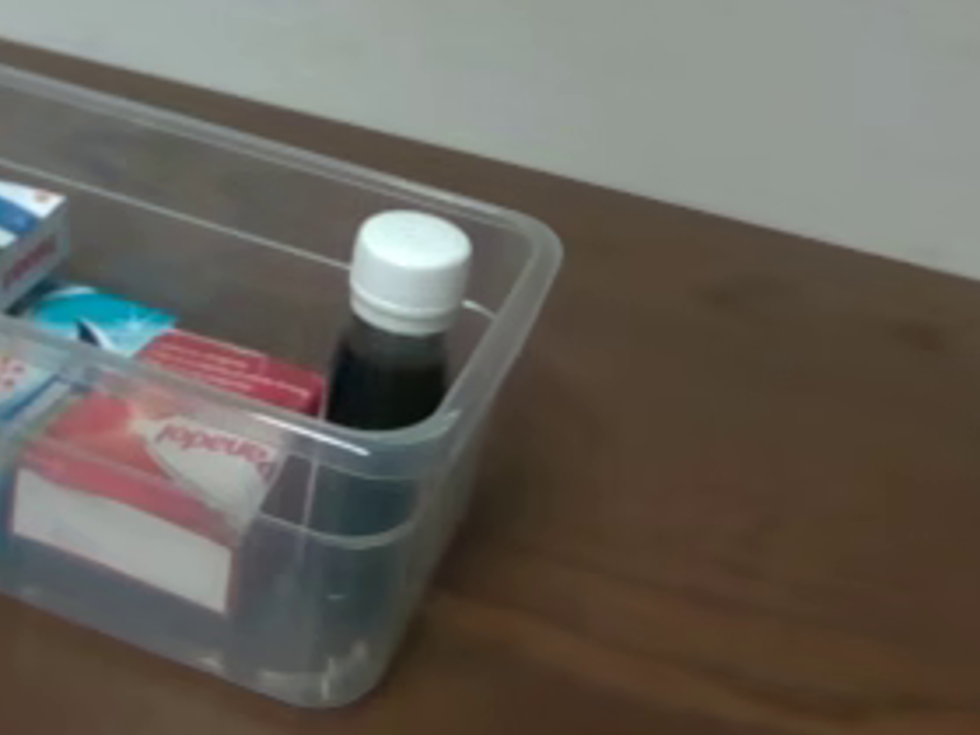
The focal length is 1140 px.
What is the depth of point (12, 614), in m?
0.312
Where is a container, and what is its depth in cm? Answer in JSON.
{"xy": [187, 236], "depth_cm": 38.0}
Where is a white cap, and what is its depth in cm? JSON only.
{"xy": [411, 250], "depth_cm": 28.1}
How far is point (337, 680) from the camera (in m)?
0.294
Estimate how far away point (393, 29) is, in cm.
61.0
